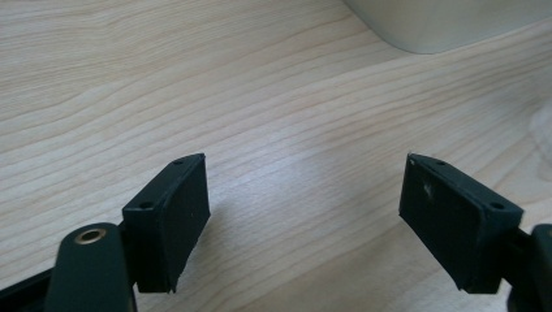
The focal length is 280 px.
1. Quick one: depth of the point at <326, 165>, in cm? Just the number.
12.1
2. Can you tell if the point at <219, 129> is more than 6.2 centimetres away from the camera? Write 1 for yes and 0 for no.
1
3. which one is more distant the point at <219, 220> or the point at <496, 21>
point at <496, 21>
